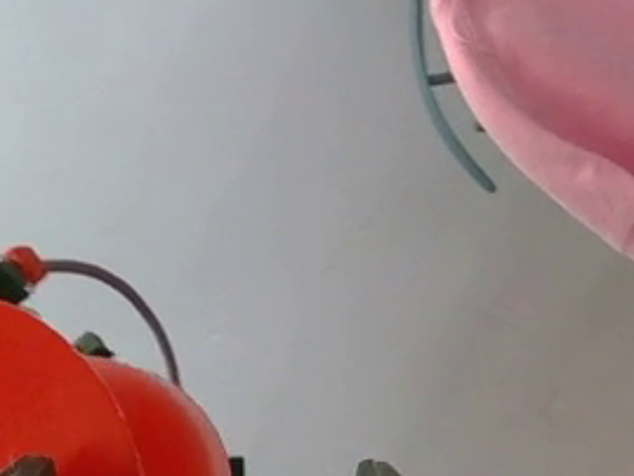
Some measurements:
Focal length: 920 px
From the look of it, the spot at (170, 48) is 79 cm from the camera.
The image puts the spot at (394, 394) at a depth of 83 cm.
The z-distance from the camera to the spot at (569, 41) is 42 cm.
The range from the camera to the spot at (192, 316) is 82 cm.
